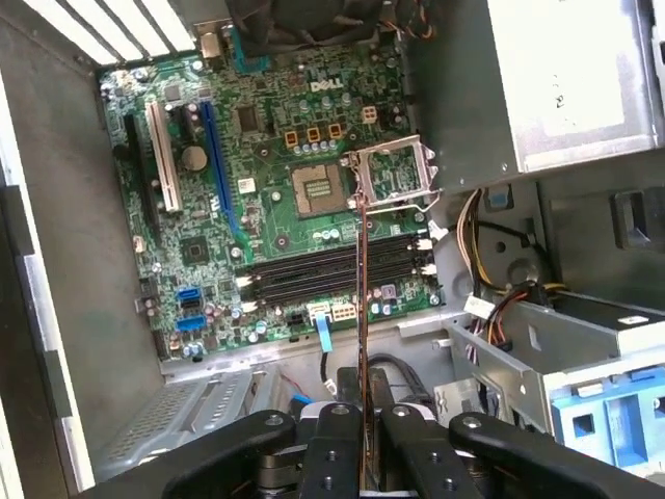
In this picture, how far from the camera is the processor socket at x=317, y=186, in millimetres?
It's 342 mm away.
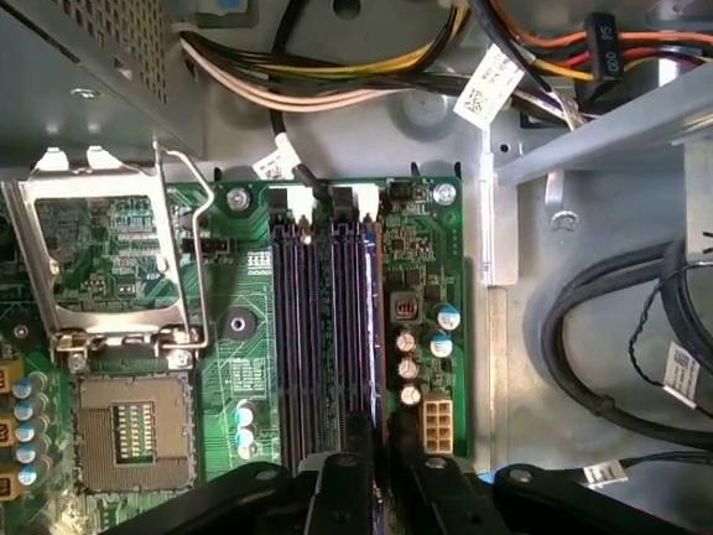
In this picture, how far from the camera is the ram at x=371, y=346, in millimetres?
It's 160 mm away.
